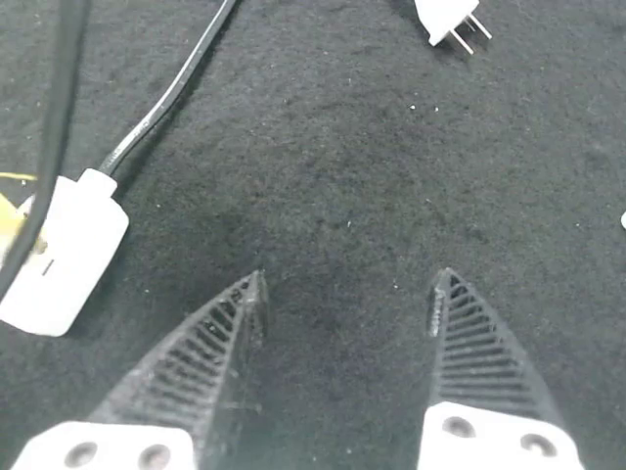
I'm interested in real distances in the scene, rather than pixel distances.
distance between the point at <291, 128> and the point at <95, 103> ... 3.1 in.
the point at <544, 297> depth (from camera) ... 6.6 in.
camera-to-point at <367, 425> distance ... 5.9 in.
